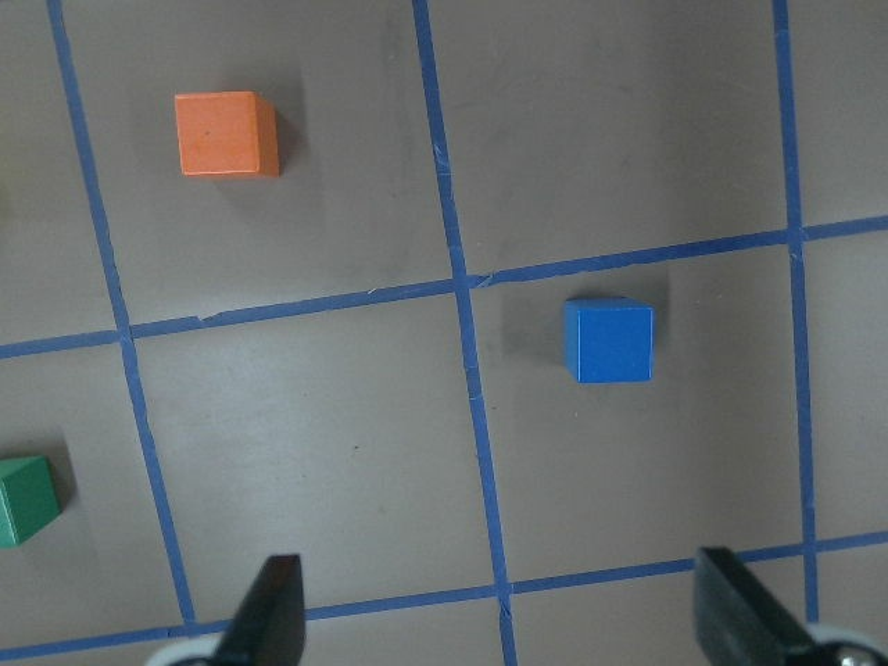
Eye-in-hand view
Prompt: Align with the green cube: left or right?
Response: left

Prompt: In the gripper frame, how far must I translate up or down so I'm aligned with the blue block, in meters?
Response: 0.030 up

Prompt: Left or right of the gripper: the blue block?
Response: right

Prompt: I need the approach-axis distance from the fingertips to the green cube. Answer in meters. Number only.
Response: 0.287

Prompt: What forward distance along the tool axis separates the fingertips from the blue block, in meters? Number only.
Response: 0.260

